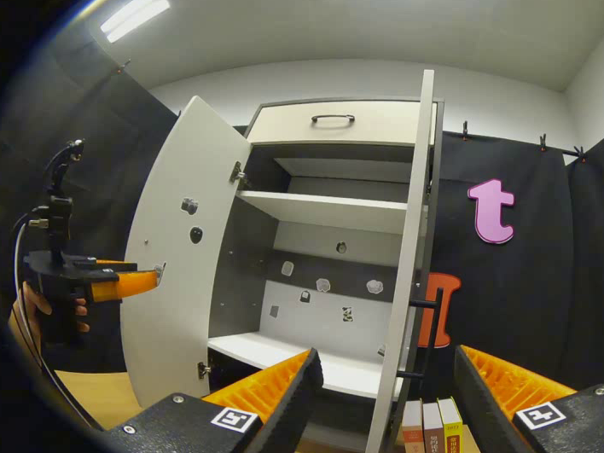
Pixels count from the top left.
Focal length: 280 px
Relative to the camera, the spot at (220, 50) sits at a depth of 2.44 metres.
In camera coordinates, the spot at (190, 84) has a depth of 2.94 metres.
Taking depth into account, the spot at (365, 25) and the spot at (591, 293) are 2.57 metres apart.
From the camera's viewpoint, the closer of the spot at (311, 169) and the spot at (365, 25) is the spot at (311, 169).
The spot at (591, 293) has a depth from the camera of 0.47 metres.
Along the camera's viewing axis, the spot at (411, 126) is 0.58 metres out.
